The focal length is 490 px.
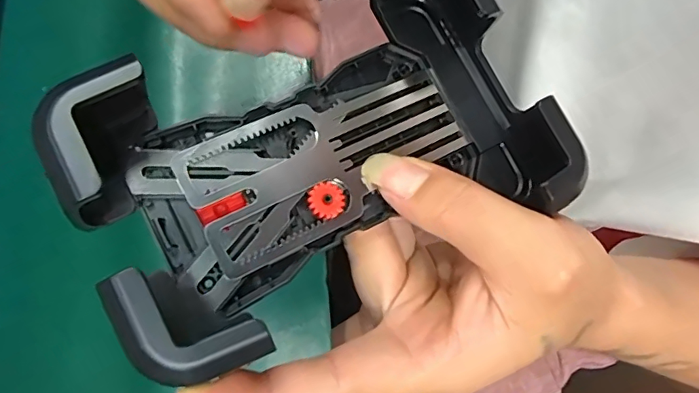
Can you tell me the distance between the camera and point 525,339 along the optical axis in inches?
5.98

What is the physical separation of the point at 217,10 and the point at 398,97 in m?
0.07

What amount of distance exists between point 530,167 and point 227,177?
0.10 m

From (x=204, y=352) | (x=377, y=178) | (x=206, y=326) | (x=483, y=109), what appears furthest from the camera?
(x=483, y=109)

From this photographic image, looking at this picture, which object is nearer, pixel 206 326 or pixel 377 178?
pixel 206 326

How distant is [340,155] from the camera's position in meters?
0.16

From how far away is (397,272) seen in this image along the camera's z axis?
0.17 m

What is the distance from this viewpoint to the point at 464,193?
5.95 inches

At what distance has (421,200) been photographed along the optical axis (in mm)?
154

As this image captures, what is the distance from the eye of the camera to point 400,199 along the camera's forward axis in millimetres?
158

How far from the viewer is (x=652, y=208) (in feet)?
0.87

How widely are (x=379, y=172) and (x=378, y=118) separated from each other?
0.070 feet

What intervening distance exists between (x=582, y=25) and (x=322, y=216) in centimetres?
18.7

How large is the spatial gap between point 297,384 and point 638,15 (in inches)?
8.83

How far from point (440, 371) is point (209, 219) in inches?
3.24

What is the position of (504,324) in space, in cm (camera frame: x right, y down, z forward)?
(4.6, 3.8, 15.0)

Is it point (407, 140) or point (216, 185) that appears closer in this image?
point (216, 185)

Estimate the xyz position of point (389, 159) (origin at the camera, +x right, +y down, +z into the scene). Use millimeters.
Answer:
(13, -12, 164)

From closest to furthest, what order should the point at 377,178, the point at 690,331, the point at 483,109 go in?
the point at 377,178
the point at 483,109
the point at 690,331

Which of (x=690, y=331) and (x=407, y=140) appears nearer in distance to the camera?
(x=407, y=140)

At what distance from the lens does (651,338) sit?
0.20 metres

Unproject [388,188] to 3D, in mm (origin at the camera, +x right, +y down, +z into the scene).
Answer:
(12, -3, 159)

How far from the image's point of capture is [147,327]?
0.11 metres
